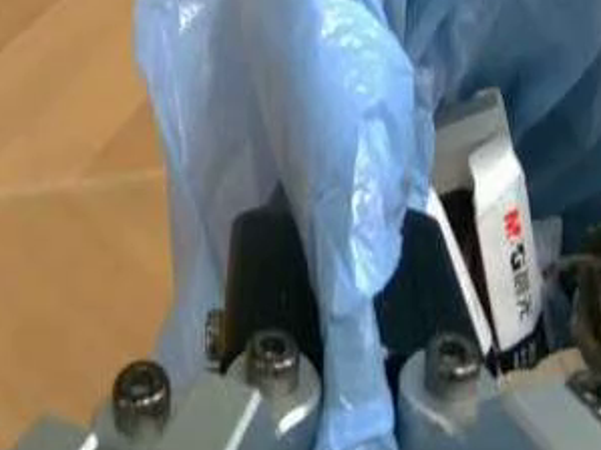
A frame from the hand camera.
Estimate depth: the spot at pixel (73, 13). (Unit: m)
0.676 metres
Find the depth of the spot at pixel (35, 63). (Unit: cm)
63.9 centimetres
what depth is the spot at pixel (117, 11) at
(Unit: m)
0.681 metres
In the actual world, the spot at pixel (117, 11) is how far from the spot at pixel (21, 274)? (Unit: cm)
25.7 centimetres
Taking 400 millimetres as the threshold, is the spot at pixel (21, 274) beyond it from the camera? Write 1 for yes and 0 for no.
1
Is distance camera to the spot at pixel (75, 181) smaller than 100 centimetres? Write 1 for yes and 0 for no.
1
